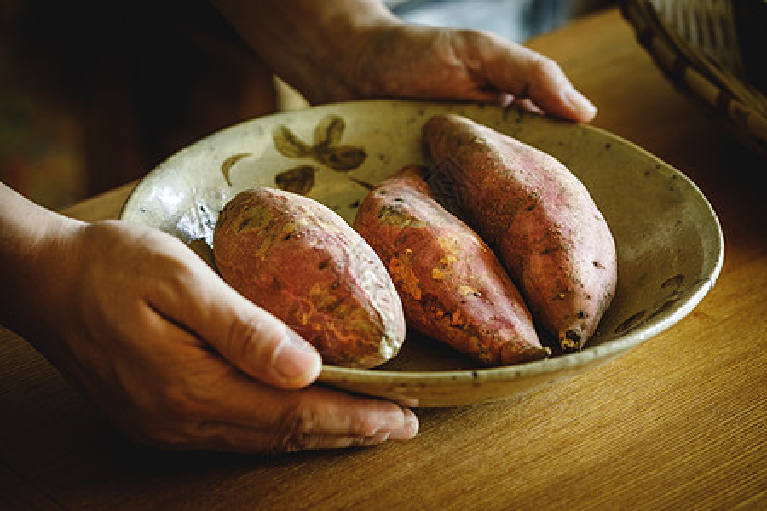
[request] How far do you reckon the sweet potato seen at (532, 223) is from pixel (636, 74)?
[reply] Approximately 11.6 inches.
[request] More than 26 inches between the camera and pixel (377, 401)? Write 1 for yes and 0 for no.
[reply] 0
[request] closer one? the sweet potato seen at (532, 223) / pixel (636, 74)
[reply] The sweet potato seen at (532, 223).
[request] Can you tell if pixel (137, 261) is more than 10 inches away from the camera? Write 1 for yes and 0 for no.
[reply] 1
